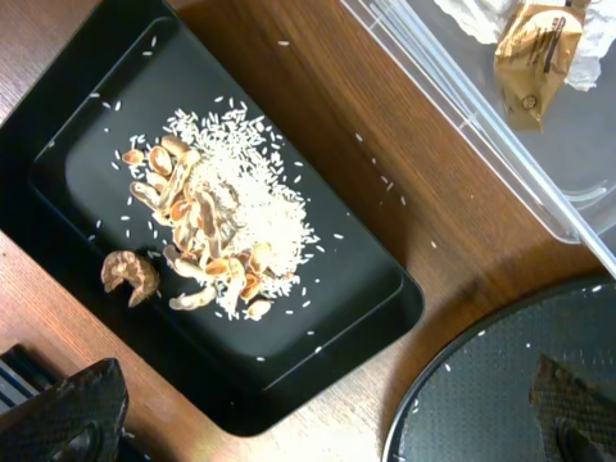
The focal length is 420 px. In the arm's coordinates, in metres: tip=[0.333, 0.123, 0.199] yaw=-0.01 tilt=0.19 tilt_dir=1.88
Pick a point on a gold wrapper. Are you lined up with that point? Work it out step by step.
Gold wrapper: pixel (543, 32)
Spot straight below the gripper: (350, 198)
Gap right in the image ≈ 0.104 m
Gap up in the image ≈ 0.102 m
Image right, in the arm's axes = (cos(yaw), sin(yaw)) = (cos(-0.01), sin(-0.01)) = (1.000, -0.010)
Image up, in the arm's axes = (-sin(yaw), cos(yaw)) = (0.010, 1.000)
Move = gap right × image right + gap up × image up = 0.104 × (1.000, -0.010) + 0.102 × (0.010, 1.000) = (0.105, 0.101) m
New position = tip + move = (0.333, 0.123) + (0.105, 0.101) = (0.438, 0.224) m
Length of the move = √(0.105² + 0.101²) = 0.146 m
Lined up (within 0.02 m)? 0.146 ≥ 0.02, so no
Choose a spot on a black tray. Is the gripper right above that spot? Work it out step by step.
Black tray: pixel (46, 186)
Spot straight below the gripper: (350, 198)
Gap right in the image ≈ -0.224 m
Gap up in the image ≈ 0.006 m
Image right, in the arm's axes = (cos(yaw), sin(yaw)) = (cos(-0.01), sin(-0.01)) = (1.000, -0.010)
Image up, in the arm's axes = (-sin(yaw), cos(yaw)) = (0.010, 1.000)
Move = gap right × image right + gap up × image up = -0.224 × (1.000, -0.010) + 0.006 × (0.010, 1.000) = (-0.224, 0.008) m
New position = tip + move = (0.333, 0.123) + (-0.224, 0.008) = (0.109, 0.131) m
Length of the move = √((-0.224)² + 0.008²) = 0.224 m
Lined up (within 0.02 m)? 0.224 ≥ 0.02, so no
